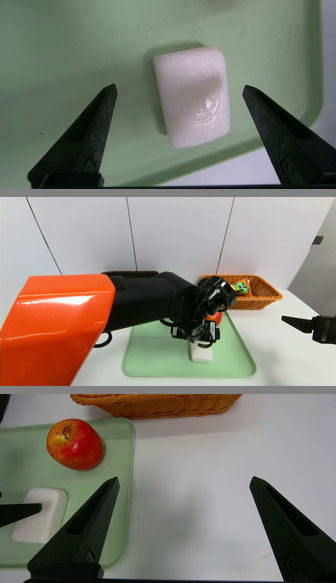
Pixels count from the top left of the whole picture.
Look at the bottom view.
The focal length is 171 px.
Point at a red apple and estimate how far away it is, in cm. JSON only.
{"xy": [75, 443], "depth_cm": 24.7}
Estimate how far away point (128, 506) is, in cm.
27.3
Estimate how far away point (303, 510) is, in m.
0.244
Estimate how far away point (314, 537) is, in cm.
7.1
